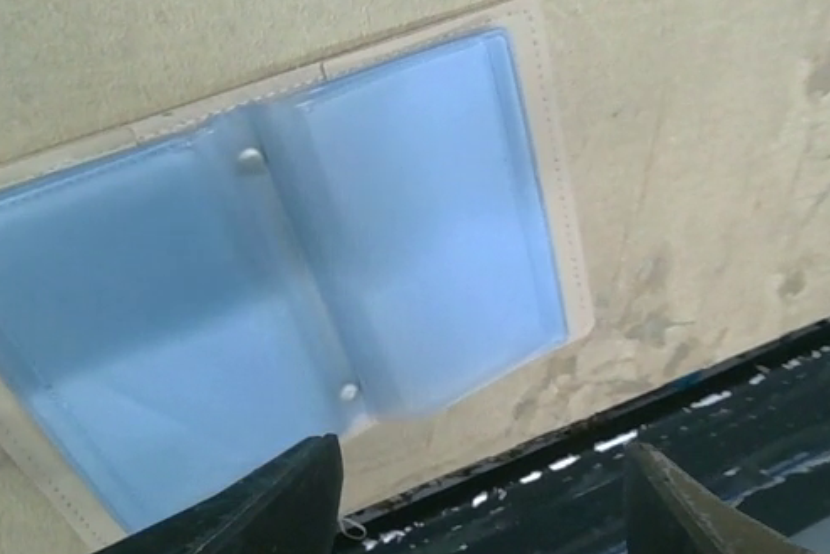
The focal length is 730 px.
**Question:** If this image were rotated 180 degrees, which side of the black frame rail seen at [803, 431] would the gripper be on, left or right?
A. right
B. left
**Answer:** A.

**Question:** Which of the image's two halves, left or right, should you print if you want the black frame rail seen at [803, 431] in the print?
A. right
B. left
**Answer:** A.

